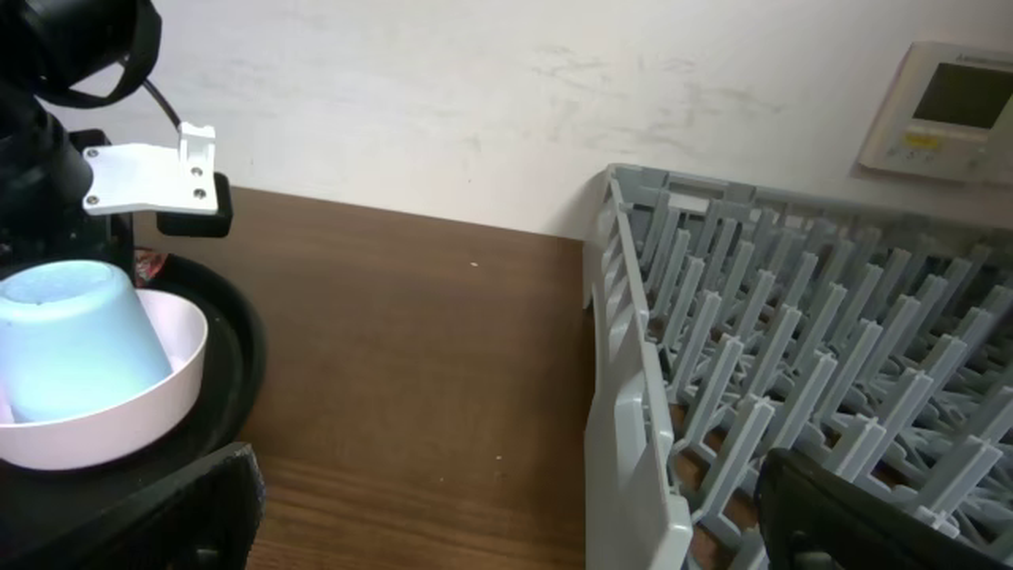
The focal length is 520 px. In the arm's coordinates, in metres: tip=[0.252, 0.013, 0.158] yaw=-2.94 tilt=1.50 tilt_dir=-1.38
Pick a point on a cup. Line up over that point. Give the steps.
Cup: at (83, 355)
Going straight down, the gripper lands: below the image
Gap right in the image: about -0.203 m
Gap up in the image: about 0.142 m
Image right, in the arm's axes = (cos(yaw), sin(yaw)) = (cos(-2.94), sin(-2.94)) = (-0.980, -0.200)
Image up, in the arm's axes = (-sin(yaw), cos(yaw)) = (0.200, -0.980)
Move = gap right * image right + gap up * image up = -0.203 * (-0.980, -0.200) + 0.142 * (0.200, -0.980) = (0.227, -0.099) m
New position = tip + move = (0.252, 0.013) + (0.227, -0.099) = (0.479, -0.086) m
Distance to move = sqrt(0.227^2 + (-0.099)^2) = 0.248 m
Lined up to begin with (within 0.02 m)? 0.248 >= 0.02, so no
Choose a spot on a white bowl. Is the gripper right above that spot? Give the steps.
White bowl: at (79, 442)
Going straight down, the gripper lands: below the image
Gap right in the image: about -0.202 m
Gap up in the image: about 0.123 m
Image right, in the arm's axes = (cos(yaw), sin(yaw)) = (cos(-2.94), sin(-2.94)) = (-0.980, -0.200)
Image up, in the arm's axes = (-sin(yaw), cos(yaw)) = (0.200, -0.980)
Move = gap right * image right + gap up * image up = -0.202 * (-0.980, -0.200) + 0.123 * (0.200, -0.980) = (0.223, -0.080) m
New position = tip + move = (0.252, 0.013) + (0.223, -0.080) = (0.475, -0.067) m
Distance to move = sqrt(0.223^2 + (-0.080)^2) = 0.237 m
Lined up (within 0.02 m)? 0.237 >= 0.02, so no
